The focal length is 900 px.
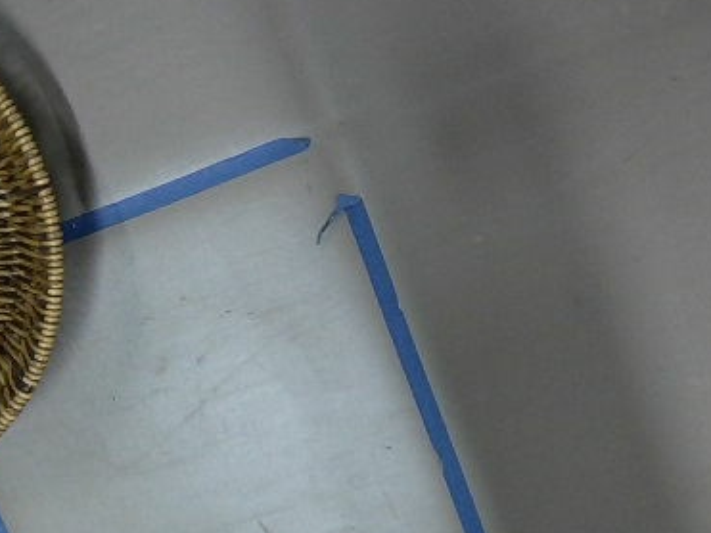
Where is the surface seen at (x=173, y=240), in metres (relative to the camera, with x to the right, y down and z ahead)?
(-0.090, -0.013, 0.443)

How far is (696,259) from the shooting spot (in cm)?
43.9

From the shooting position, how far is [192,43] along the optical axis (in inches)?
16.72

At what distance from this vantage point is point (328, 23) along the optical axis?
0.42 m

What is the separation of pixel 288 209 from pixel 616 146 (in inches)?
6.26

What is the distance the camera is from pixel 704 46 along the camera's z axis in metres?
0.42

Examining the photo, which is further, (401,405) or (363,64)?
(401,405)

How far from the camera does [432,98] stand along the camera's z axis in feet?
1.40

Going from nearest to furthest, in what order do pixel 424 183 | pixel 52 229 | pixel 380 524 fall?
pixel 52 229 → pixel 424 183 → pixel 380 524

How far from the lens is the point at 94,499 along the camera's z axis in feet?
1.54

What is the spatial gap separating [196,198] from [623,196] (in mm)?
206

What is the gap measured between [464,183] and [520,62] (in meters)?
0.06

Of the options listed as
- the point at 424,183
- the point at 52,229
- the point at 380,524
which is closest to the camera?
the point at 52,229

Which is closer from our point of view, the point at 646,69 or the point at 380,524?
the point at 646,69

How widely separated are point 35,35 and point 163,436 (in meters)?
0.20

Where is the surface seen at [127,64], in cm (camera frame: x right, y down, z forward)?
(-10.7, -9.4, 42.8)

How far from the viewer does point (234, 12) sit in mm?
422

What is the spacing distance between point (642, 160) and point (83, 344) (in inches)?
11.43

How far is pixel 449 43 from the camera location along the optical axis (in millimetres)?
422

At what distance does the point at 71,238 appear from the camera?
444 millimetres

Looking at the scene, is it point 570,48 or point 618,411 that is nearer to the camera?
point 570,48

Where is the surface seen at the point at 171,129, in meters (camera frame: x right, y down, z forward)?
(-0.088, -0.065, 0.433)

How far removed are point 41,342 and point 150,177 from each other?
9.4 cm
